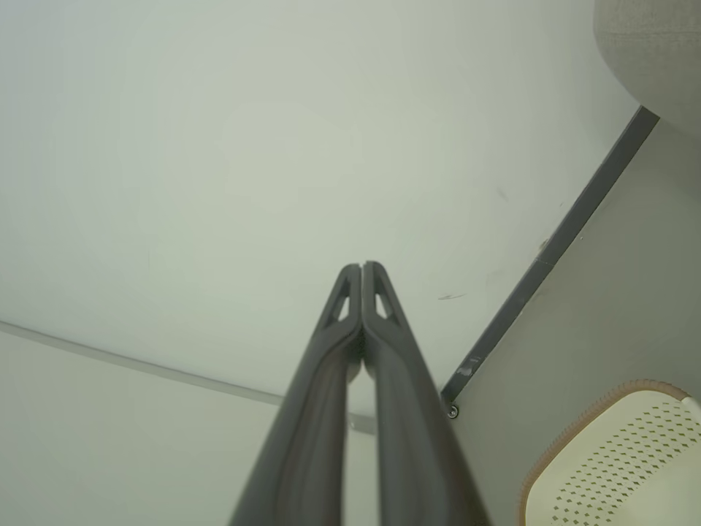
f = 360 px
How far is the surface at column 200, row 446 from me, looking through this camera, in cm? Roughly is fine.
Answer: Roughly 88 cm.
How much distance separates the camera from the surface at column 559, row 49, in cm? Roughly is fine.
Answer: Roughly 60 cm.
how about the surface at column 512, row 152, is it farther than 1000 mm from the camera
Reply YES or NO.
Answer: NO.
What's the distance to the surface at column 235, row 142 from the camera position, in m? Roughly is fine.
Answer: Roughly 0.68 m.
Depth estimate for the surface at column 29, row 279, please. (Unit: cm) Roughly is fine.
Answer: Roughly 84 cm.
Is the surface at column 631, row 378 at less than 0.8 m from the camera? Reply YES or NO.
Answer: YES.
